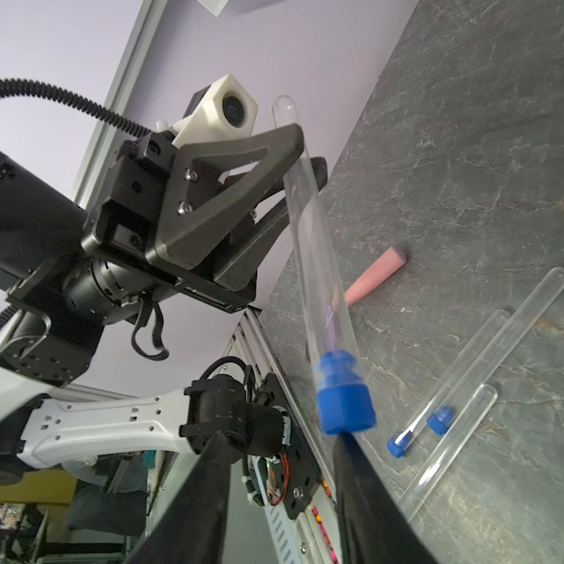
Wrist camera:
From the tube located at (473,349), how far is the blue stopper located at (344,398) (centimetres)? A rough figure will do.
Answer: Roughly 24 centimetres in a straight line.
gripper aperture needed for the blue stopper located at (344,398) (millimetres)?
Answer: 14 millimetres
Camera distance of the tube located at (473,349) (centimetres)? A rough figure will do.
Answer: 28 centimetres.
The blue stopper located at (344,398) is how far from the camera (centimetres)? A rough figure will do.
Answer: 9 centimetres or so.
